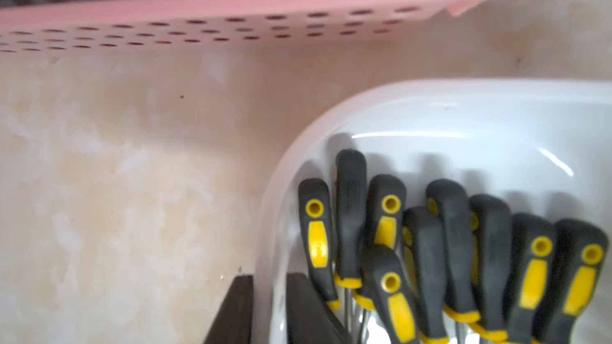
### Measure how far the pink basket located at (184, 13) is from the gripper's fingertips.
3.4 inches

